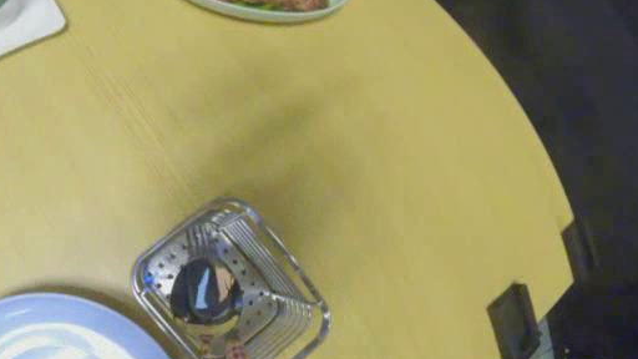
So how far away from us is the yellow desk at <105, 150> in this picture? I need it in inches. 11.4 inches
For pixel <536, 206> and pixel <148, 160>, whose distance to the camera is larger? Pixel <536, 206>
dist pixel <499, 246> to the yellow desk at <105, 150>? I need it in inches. 15.8 inches
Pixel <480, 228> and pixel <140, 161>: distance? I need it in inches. 13.3 inches
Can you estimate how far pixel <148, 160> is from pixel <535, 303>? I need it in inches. 17.6 inches
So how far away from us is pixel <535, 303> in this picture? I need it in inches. 16.8 inches
